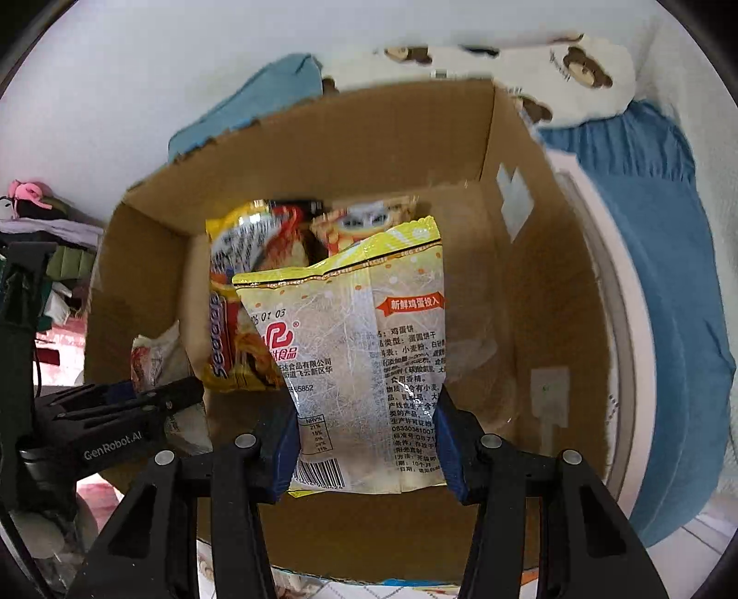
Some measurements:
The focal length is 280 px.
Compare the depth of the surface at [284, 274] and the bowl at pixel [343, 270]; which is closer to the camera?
I don't see the bowl anywhere in the frame.
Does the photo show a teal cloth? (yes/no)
Yes.
